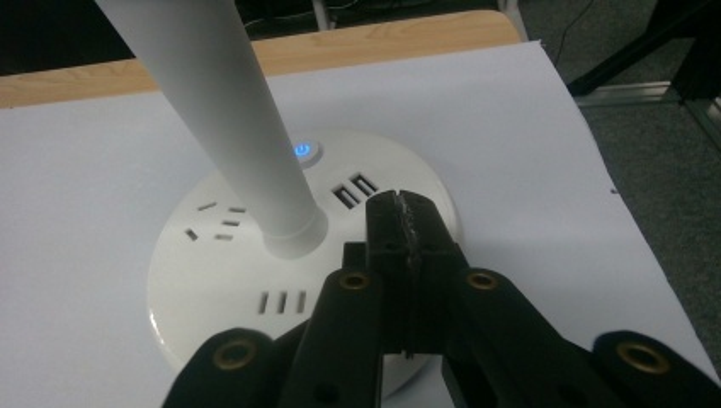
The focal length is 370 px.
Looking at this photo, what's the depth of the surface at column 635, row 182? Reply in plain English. Approximately 0.963 m.
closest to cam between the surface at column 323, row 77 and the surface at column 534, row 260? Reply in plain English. That would be the surface at column 534, row 260.
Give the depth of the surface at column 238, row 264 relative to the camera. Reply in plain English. Its depth is about 0.132 m.
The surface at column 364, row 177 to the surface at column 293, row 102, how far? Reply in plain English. My estimate is 0.116 m.
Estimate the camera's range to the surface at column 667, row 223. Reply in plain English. 0.876 m.
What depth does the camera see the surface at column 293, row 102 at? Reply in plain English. It's roughly 0.242 m from the lens.
